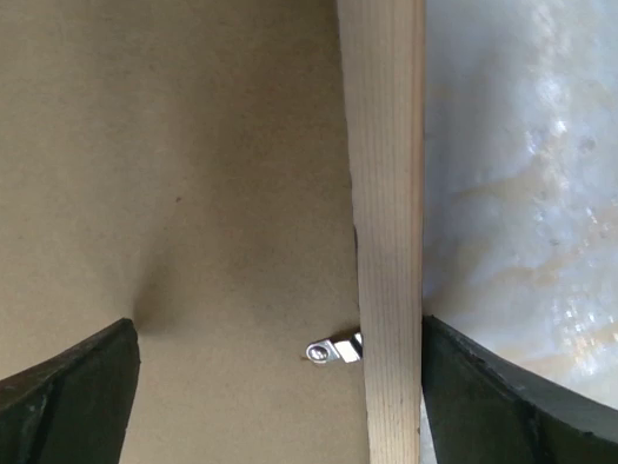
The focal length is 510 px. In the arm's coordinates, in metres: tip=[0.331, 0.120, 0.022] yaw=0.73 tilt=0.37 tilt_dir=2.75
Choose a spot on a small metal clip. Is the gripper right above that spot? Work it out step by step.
Small metal clip: at (340, 346)
Where the gripper would land: (277, 325)
Error right in the image ≈ 0.019 m
Error up in the image ≈ -0.006 m
Image right, in the arm's axes = (cos(yaw), sin(yaw)) = (cos(0.73), sin(0.73)) = (0.745, 0.667)
Image up, in the arm's axes = (-sin(yaw), cos(yaw)) = (-0.667, 0.745)
Move = error right * image right + error up * image up = 0.019 * (0.745, 0.667) + (-0.006) * (-0.667, 0.745) = (0.018, 0.008) m
Goal = tip + move = (0.331, 0.120) + (0.018, 0.008) = (0.349, 0.128) m
Distance to move = sqrt(0.018^2 + 0.008^2) = 0.01970 m
Lined up (within 0.02 m)? 0.01970 < 0.02, so yes
